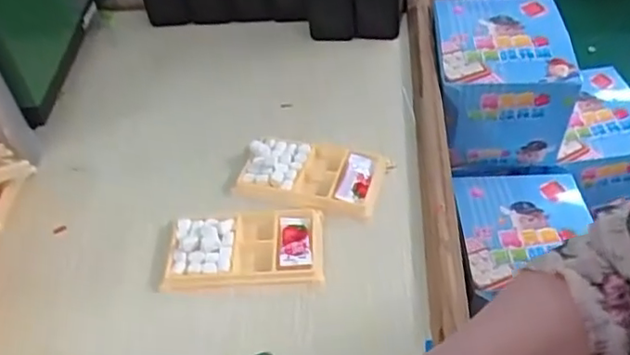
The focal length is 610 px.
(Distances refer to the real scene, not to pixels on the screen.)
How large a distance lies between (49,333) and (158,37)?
1.289 feet

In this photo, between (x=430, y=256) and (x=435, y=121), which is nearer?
(x=430, y=256)

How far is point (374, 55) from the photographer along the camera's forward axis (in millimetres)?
728

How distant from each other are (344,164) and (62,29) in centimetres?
39.2

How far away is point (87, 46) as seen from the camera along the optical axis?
2.522 feet

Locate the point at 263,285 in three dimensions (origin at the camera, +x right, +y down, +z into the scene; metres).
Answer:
(-0.042, 0.090, 0.507)

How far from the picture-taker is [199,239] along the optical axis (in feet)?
1.747

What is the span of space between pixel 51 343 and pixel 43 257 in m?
0.079

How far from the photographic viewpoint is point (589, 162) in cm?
75.0

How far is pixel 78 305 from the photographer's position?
574 millimetres

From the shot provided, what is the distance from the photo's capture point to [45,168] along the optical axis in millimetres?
610

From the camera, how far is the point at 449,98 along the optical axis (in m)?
0.668

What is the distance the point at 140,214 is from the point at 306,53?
28.0 centimetres

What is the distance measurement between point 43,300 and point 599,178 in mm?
652

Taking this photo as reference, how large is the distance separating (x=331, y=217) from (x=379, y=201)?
46 millimetres

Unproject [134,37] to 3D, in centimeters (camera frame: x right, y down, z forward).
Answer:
(-23.7, -18.3, 80.0)

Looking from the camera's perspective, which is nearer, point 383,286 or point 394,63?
point 383,286

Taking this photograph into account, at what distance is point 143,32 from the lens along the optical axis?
2.644 ft

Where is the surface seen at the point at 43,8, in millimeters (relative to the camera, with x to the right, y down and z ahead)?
(-307, -190, 688)

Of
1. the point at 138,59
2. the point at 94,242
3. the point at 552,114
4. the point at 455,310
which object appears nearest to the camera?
the point at 455,310

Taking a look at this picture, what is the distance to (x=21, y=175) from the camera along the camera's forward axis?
22.56 inches

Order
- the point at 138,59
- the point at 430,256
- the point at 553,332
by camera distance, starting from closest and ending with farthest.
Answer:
1. the point at 553,332
2. the point at 430,256
3. the point at 138,59

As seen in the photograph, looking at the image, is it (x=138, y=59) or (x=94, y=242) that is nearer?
(x=94, y=242)
